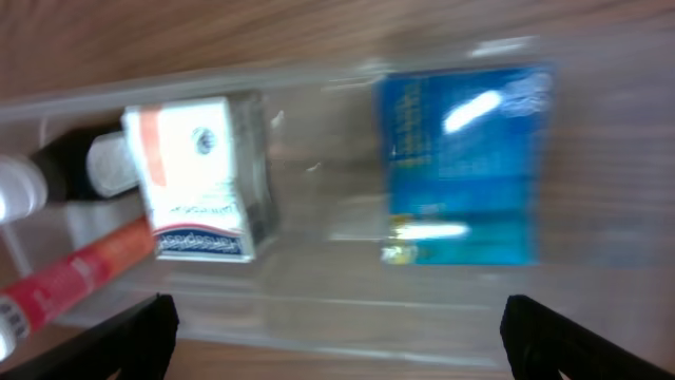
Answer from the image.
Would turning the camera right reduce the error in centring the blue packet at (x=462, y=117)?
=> yes
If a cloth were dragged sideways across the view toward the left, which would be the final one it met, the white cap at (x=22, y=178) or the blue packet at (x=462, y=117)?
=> the white cap
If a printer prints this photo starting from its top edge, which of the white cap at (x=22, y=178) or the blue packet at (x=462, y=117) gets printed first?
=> the blue packet
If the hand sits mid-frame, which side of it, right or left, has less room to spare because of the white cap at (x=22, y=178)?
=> left
